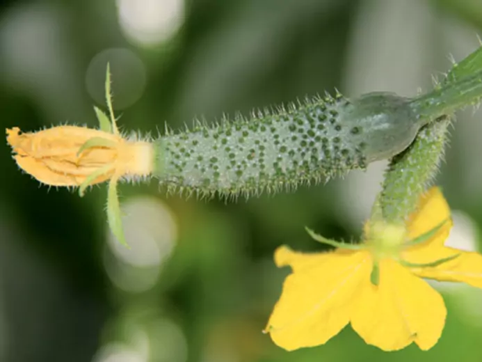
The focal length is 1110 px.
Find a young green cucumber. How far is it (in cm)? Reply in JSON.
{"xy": [286, 145], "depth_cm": 16.4}
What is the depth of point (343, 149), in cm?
16.5
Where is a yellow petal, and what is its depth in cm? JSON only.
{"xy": [474, 271], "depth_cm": 17.2}
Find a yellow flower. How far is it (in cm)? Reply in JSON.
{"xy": [380, 284], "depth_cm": 17.2}
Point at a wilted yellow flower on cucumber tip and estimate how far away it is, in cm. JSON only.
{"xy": [77, 159], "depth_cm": 16.1}
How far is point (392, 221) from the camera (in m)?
0.174
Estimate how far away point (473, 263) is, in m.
0.173
